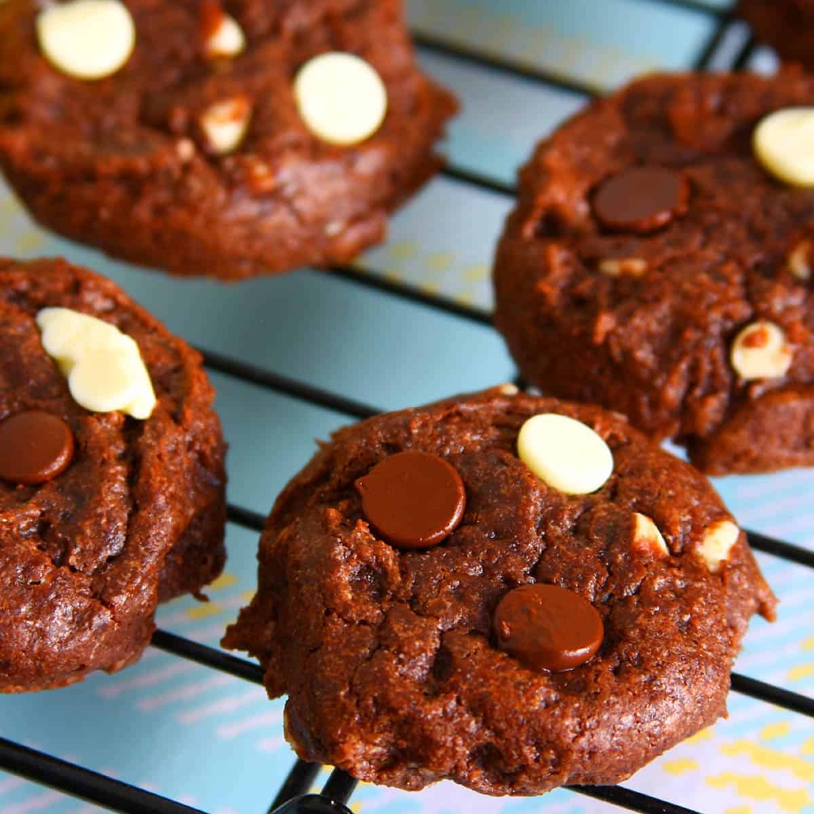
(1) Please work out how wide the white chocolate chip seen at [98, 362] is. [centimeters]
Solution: 1 centimeter.
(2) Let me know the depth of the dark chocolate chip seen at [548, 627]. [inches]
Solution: 7 inches.
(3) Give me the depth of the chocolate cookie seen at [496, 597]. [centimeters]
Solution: 19 centimeters.
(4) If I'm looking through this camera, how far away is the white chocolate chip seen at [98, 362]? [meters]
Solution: 0.20 meters.
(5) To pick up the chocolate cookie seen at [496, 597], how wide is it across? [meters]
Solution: 0.06 meters.
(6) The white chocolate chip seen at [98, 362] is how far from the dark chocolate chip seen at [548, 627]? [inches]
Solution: 2 inches.
